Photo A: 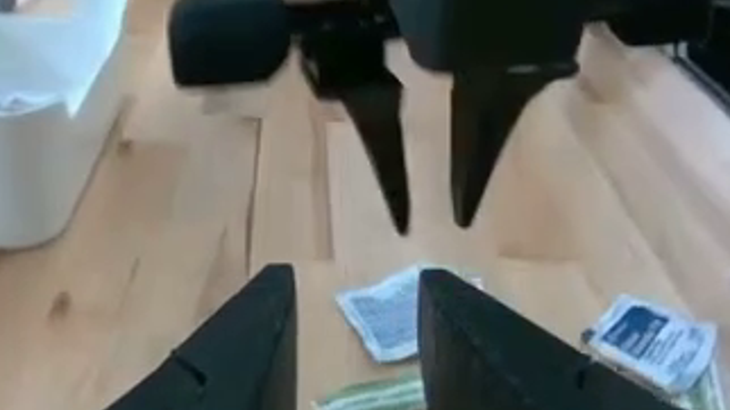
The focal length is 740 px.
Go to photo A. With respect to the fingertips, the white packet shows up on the right side of the frame.
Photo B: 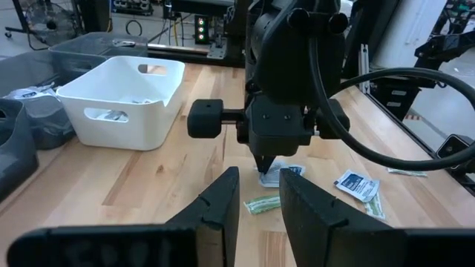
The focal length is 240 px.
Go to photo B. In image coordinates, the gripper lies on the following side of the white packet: left.
